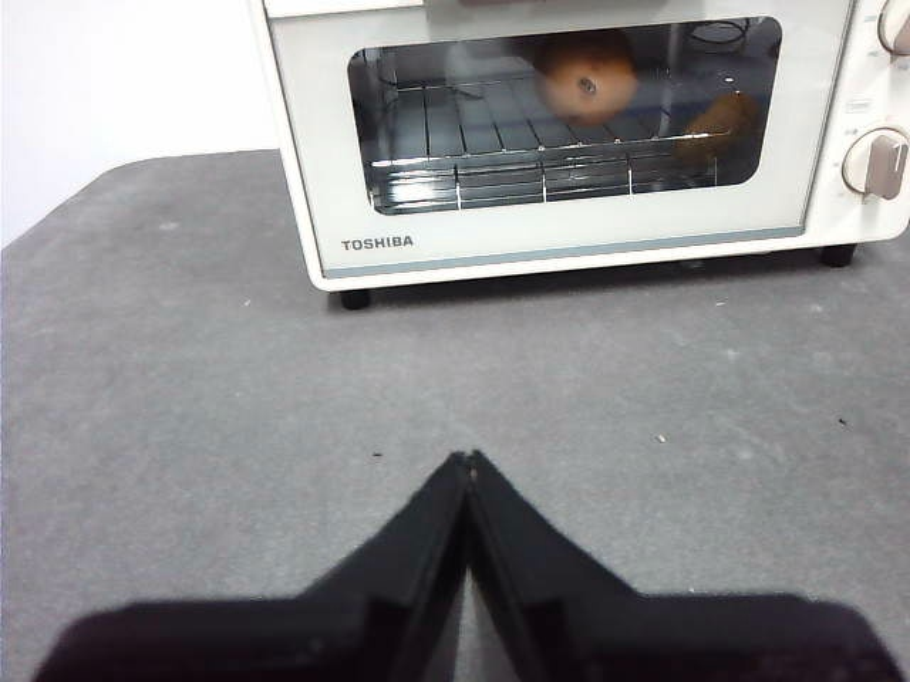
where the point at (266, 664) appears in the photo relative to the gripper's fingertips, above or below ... Below.
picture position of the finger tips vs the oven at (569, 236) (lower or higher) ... Lower.
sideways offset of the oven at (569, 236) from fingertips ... 2.4 inches to the right.
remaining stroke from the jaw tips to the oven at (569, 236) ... 10.9 inches.
